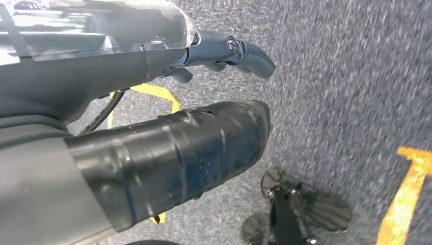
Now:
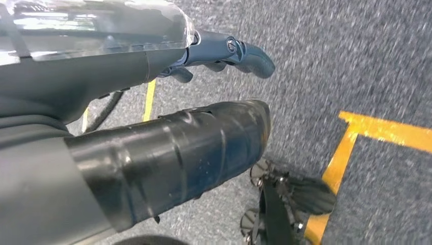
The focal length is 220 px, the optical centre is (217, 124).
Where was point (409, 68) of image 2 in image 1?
out of view
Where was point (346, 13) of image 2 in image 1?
out of view
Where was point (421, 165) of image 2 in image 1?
out of view
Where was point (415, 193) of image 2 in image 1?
out of view
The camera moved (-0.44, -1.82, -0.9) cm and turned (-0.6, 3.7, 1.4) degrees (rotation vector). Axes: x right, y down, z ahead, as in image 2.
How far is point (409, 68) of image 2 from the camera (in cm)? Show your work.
Match in image 1: out of view, so can't triangulate
Depth: about 17.9 cm
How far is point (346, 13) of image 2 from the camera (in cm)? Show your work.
Match in image 1: out of view, so can't triangulate
Depth: about 19.5 cm
